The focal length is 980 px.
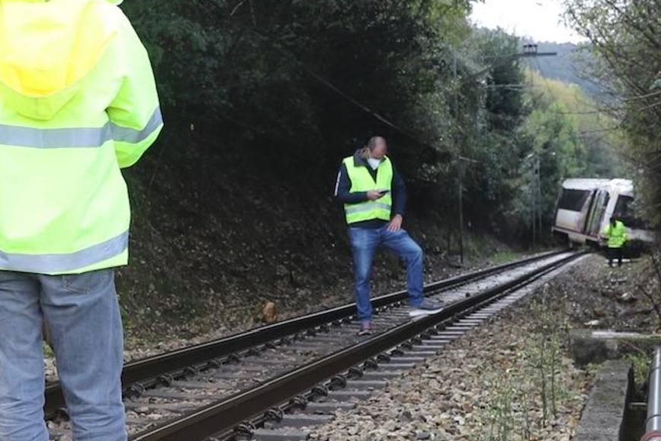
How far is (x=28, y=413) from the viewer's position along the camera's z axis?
3153 mm

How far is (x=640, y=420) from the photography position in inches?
272

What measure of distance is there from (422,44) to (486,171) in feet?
81.8

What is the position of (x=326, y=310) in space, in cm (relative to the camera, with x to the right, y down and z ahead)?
(-5, 121, 1324)

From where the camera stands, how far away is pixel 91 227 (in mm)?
3139

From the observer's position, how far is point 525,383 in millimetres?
7409

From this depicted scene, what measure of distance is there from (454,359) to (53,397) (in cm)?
397

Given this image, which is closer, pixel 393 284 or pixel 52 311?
pixel 52 311

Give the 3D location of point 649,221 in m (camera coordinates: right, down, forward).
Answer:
(8.65, 0.03, 26.40)

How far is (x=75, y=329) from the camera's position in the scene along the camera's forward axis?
318cm

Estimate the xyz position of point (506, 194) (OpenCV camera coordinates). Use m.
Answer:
(8.97, -1.34, 49.85)

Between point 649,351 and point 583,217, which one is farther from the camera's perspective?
point 583,217

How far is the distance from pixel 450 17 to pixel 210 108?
14996 mm

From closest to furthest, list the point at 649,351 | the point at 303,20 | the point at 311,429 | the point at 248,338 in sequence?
the point at 311,429 < the point at 649,351 < the point at 248,338 < the point at 303,20

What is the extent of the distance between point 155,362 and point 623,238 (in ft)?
84.3

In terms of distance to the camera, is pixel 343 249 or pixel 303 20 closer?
pixel 303 20

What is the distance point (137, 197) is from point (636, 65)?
9894mm

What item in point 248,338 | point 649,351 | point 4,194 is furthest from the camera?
point 248,338

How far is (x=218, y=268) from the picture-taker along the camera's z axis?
1512 cm

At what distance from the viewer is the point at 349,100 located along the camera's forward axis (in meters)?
20.0

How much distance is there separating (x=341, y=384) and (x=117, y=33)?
4876mm

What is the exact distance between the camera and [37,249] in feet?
10.0

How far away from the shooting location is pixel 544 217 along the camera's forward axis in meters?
65.2
